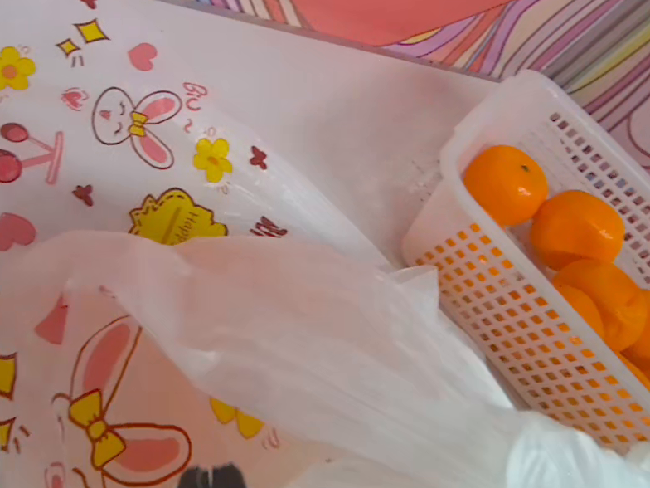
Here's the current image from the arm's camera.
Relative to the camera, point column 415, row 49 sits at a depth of 0.75 m.
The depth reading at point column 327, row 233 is 0.46 m.
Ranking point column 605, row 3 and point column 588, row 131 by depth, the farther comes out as point column 605, row 3.
